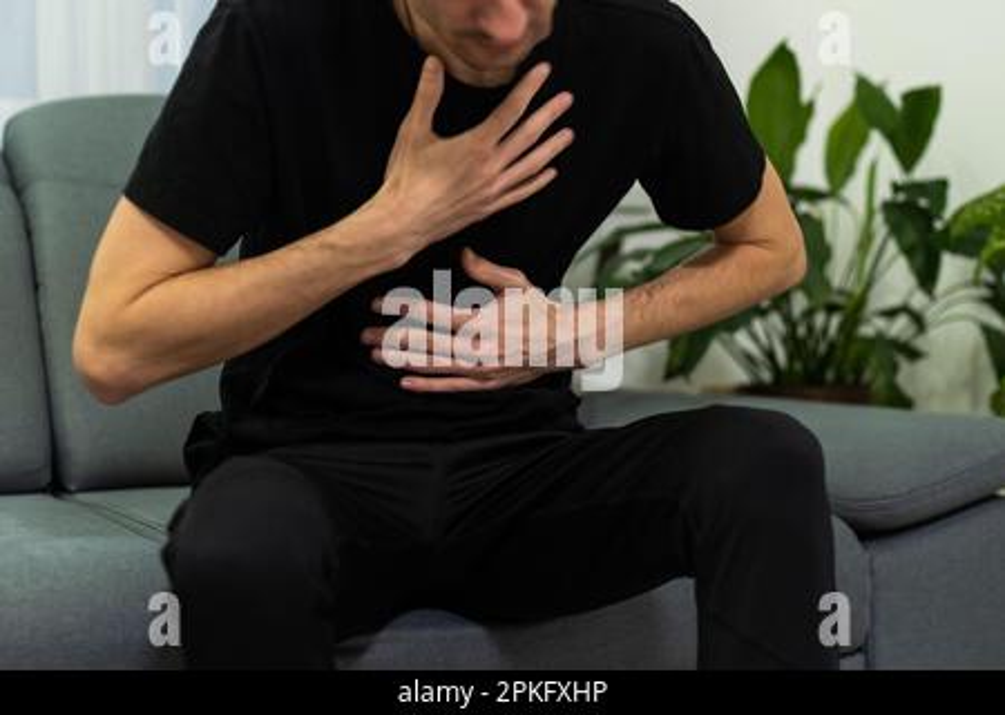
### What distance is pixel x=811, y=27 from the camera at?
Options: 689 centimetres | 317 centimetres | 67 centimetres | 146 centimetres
317 centimetres

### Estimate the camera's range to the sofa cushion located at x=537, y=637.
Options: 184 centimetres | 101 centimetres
184 centimetres

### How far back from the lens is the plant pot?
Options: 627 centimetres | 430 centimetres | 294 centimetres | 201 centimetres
294 centimetres

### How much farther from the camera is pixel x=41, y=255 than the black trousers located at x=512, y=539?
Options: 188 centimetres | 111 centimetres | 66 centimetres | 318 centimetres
66 centimetres

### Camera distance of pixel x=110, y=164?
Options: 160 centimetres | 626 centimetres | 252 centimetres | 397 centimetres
252 centimetres

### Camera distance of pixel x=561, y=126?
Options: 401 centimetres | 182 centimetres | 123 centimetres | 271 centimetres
182 centimetres

